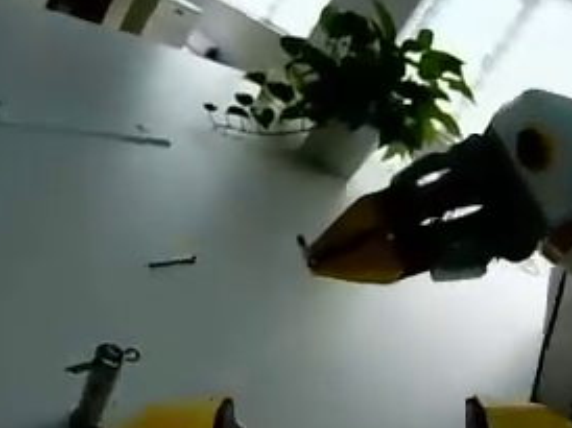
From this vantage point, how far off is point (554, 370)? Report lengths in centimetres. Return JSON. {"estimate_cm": 202.7}
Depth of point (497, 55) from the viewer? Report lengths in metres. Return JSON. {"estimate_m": 2.321}
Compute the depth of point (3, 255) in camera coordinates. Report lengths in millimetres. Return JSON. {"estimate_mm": 261}
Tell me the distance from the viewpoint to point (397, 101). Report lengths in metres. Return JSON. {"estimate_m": 0.828}
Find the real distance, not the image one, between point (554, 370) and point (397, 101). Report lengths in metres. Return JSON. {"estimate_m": 2.055}
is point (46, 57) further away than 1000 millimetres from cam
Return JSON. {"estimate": false}
